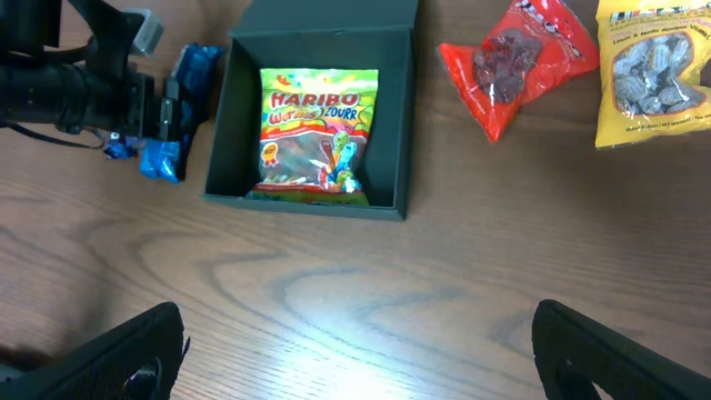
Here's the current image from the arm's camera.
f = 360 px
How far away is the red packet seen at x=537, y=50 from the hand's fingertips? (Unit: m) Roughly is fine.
Roughly 0.36 meters.

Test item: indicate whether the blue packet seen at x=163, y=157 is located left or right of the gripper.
Left.

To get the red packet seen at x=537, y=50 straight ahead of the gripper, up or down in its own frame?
Up.

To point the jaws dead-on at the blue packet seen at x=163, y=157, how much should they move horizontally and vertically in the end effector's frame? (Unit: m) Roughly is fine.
Left 0.23 meters; down 0.07 meters.

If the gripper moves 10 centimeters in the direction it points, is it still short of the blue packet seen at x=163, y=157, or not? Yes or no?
Yes.

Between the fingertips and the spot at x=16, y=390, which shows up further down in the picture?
The spot at x=16, y=390.

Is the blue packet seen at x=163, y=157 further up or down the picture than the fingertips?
Up.

